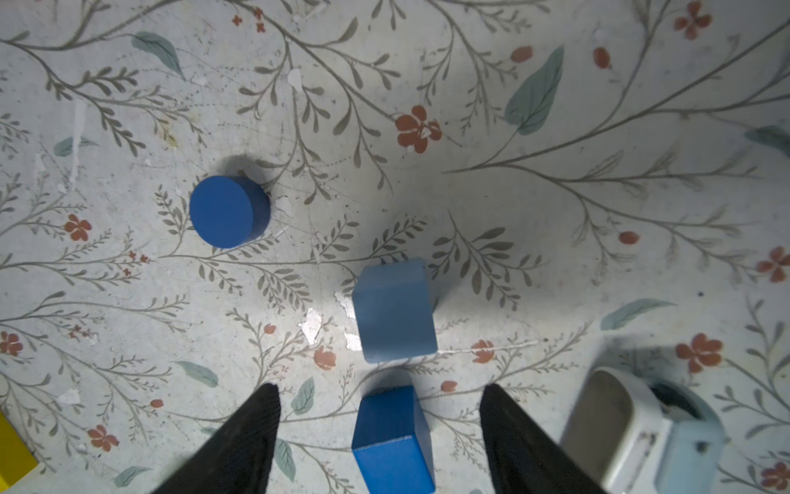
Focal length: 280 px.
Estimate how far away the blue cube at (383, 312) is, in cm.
10.7
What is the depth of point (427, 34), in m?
0.114
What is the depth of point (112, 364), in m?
0.159
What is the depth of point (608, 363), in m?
0.134
